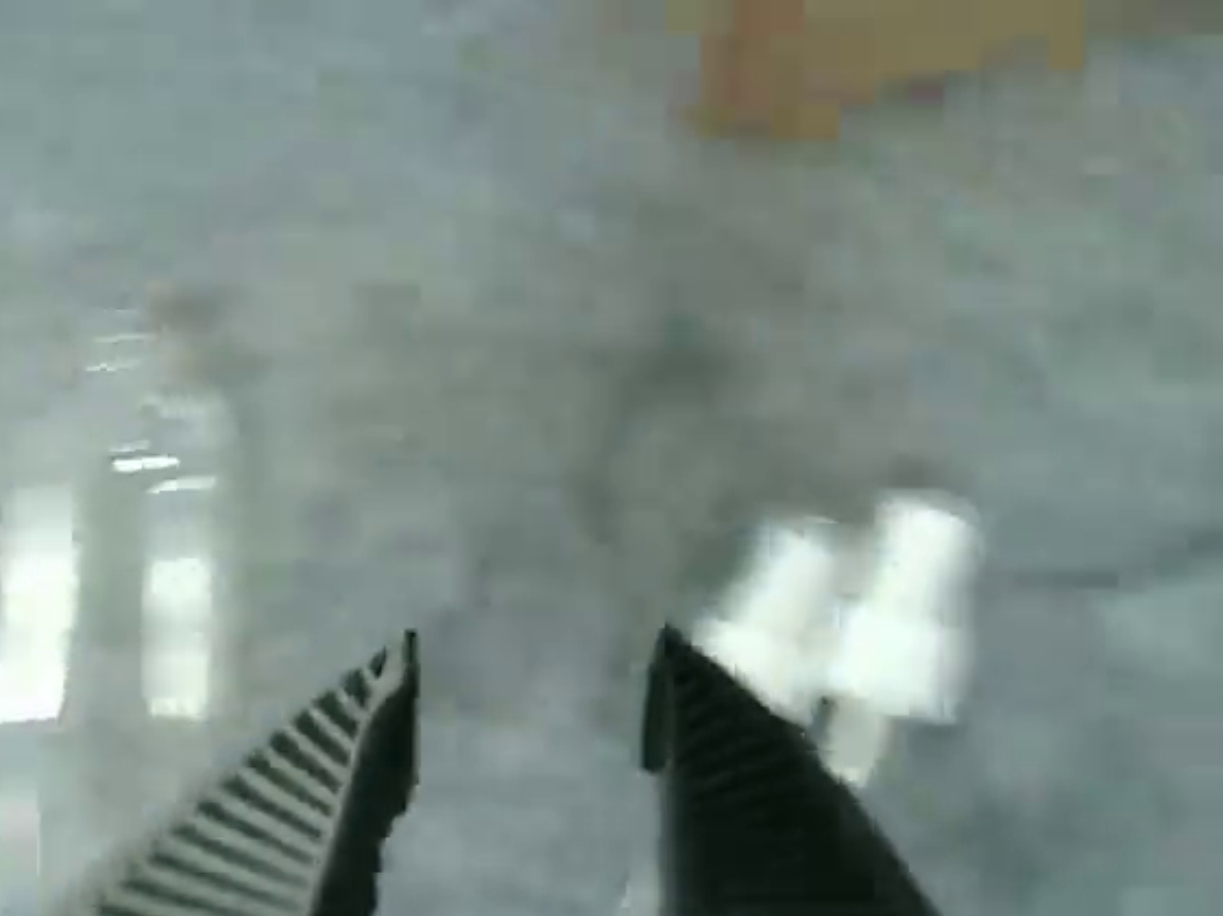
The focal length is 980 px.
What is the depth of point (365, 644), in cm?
19.5
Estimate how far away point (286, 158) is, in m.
0.263
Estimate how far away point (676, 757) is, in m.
0.106
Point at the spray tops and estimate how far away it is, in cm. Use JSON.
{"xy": [853, 622], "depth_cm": 18.7}
